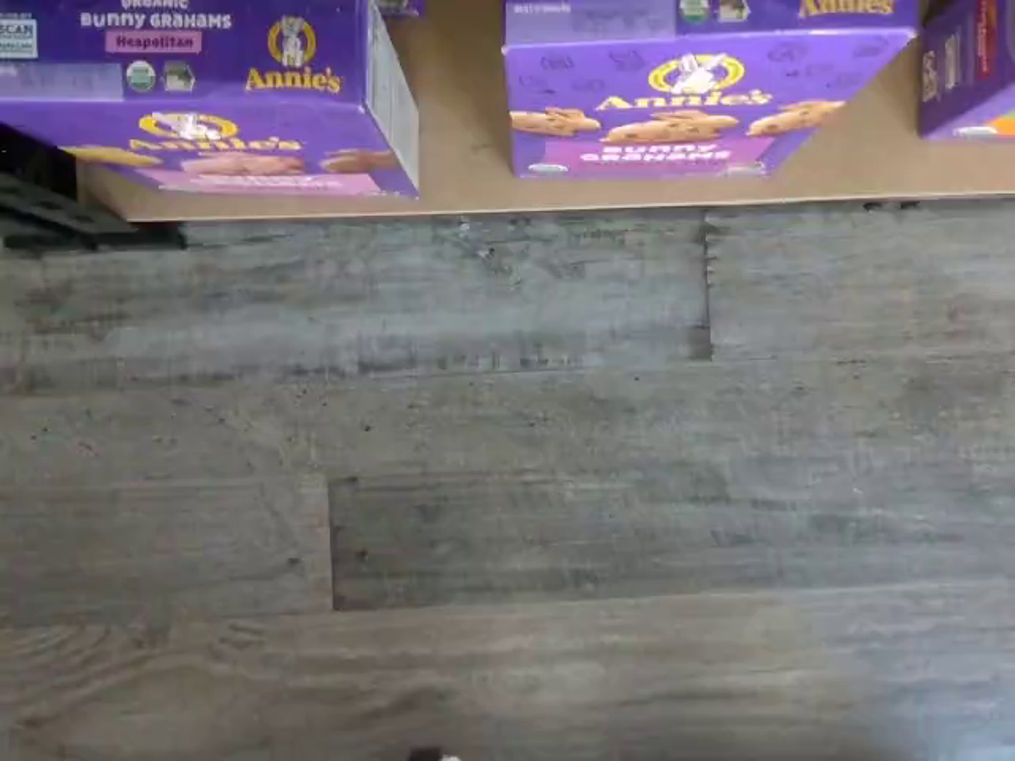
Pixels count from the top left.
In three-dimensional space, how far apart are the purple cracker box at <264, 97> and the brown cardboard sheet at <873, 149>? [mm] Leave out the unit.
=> 341
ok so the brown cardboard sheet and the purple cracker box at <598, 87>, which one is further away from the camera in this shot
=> brown cardboard sheet
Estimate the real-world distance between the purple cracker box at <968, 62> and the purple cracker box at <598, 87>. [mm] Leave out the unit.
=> 214
